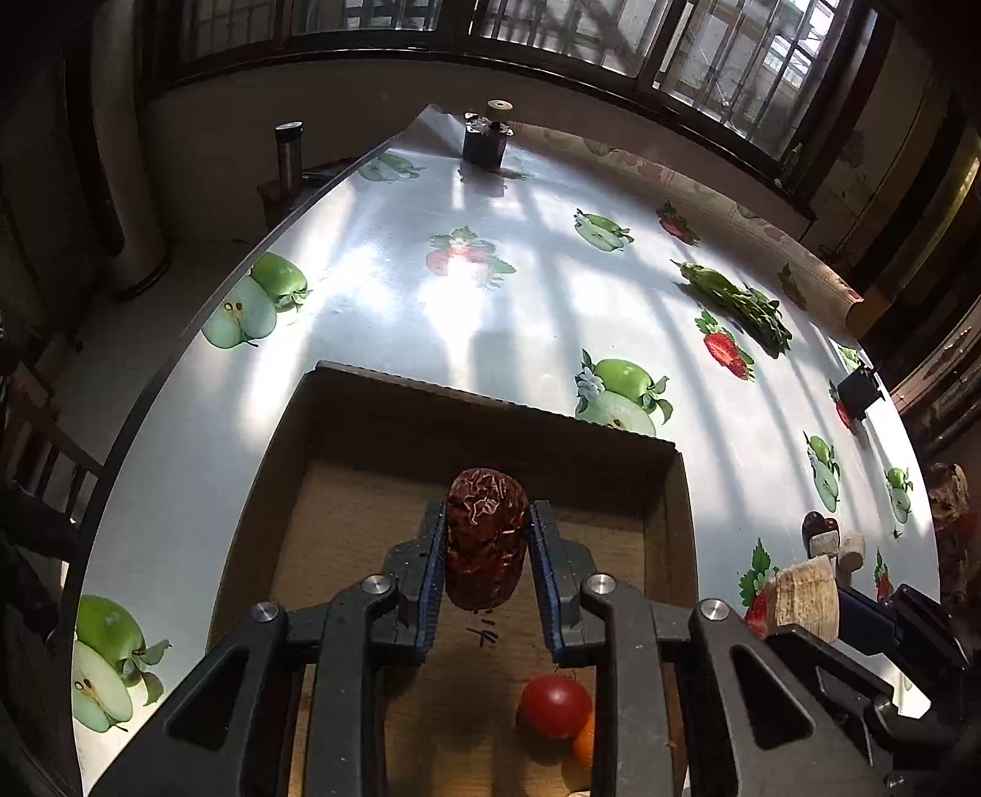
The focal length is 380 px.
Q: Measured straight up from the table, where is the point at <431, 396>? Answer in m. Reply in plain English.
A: Its height is 0.036 metres.
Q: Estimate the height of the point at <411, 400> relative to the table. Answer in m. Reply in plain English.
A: It's 0.031 metres up.
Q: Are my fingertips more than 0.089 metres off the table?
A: No.
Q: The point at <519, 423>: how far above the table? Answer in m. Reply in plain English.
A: It's 0.031 metres up.
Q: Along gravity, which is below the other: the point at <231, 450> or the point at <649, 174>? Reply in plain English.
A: The point at <231, 450> is lower.
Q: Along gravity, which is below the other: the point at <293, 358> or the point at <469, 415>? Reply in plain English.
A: The point at <293, 358> is lower.
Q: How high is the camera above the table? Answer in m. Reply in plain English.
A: The camera is at 0.185 metres.
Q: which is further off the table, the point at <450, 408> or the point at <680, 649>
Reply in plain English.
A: The point at <680, 649> is higher.
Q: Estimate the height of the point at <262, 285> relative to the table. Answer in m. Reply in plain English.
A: It's 0.020 metres up.
